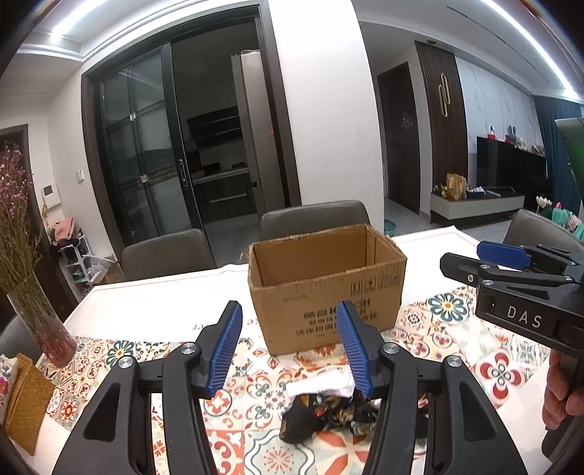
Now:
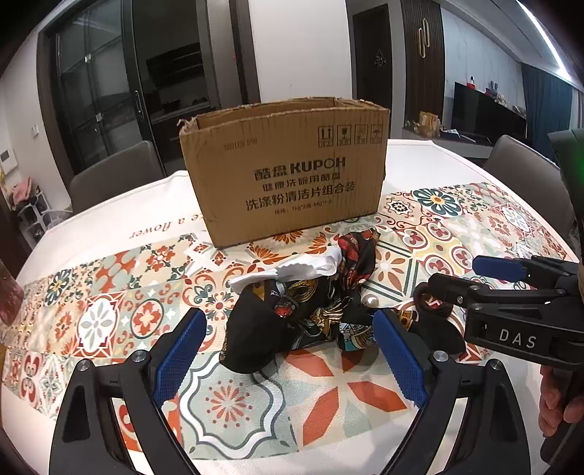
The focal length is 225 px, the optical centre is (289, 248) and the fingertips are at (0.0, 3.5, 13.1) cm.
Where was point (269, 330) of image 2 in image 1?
[310, 422]
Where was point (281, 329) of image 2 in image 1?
[317, 420]
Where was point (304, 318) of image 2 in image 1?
[331, 414]
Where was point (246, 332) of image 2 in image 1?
[297, 424]
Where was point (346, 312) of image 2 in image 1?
[356, 416]
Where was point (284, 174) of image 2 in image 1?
[324, 314]
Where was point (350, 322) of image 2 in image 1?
[357, 421]
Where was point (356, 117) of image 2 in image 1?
[380, 271]
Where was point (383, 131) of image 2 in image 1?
[401, 275]
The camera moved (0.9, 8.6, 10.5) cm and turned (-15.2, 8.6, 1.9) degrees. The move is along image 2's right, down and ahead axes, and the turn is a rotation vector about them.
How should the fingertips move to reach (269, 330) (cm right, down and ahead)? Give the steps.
Same point in image 1: (310, 422)
Lens distortion: too large to triangulate
Depth by eye: about 14.4 cm
Right of the camera: about -1.3 cm
Down from the camera: about 5.5 cm
Offset = (right, down, depth) - fingertips = (-1.3, 5.5, 14.4) - (0.0, 3.5, 13.1) = (-1.3, 2.0, 1.3) cm
Between the fingers? no
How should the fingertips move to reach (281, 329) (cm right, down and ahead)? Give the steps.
Same point in image 1: (317, 420)
Lens distortion: too large to triangulate
Depth by eye: about 15.1 cm
Right of the camera: about -0.6 cm
Down from the camera: about 5.7 cm
Offset = (right, down, depth) - fingertips = (-0.6, 5.7, 15.1) - (0.0, 3.5, 13.1) = (-0.6, 2.2, 2.0) cm
Between the fingers? no
